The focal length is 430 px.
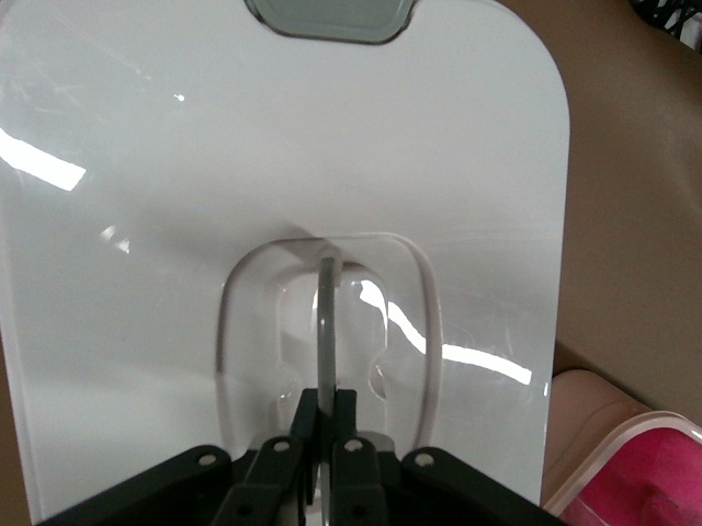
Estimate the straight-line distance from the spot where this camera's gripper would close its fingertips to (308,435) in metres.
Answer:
0.038

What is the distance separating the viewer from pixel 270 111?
0.535 ft

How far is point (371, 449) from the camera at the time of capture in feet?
0.385

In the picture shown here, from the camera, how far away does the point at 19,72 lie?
0.485 feet

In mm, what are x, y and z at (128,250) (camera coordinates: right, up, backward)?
(-85, 7, -158)

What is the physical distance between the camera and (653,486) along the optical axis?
1.401ft

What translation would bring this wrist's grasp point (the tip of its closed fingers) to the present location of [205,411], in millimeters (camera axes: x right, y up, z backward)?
(-50, 4, -8)

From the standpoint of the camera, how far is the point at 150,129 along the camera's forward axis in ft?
0.511

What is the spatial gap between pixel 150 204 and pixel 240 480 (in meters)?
0.103

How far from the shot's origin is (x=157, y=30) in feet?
0.500

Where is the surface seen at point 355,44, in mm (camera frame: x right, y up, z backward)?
(1, 89, -169)

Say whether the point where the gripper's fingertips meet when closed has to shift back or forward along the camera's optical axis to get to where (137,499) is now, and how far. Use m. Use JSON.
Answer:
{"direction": "back", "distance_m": 0.070}

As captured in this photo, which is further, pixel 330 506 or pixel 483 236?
pixel 483 236

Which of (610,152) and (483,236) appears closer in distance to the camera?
(483,236)

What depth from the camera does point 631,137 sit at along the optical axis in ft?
1.544

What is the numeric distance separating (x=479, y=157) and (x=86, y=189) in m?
0.162

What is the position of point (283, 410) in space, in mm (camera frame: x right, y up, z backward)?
(-30, -61, -182)

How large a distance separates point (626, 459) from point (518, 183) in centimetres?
37.3

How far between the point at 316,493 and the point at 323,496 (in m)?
0.012

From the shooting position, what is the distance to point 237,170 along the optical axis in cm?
16.0

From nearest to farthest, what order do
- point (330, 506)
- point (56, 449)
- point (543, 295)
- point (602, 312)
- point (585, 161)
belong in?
1. point (330, 506)
2. point (56, 449)
3. point (543, 295)
4. point (585, 161)
5. point (602, 312)

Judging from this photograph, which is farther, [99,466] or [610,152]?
[610,152]

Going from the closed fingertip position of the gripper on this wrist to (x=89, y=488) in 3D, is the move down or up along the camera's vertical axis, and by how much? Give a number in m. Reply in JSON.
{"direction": "down", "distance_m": 0.033}

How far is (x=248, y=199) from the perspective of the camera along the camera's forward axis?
163 millimetres

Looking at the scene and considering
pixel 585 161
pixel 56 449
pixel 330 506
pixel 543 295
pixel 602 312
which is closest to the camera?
pixel 330 506

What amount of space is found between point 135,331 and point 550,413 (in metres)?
0.481

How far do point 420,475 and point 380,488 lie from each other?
0.052 ft
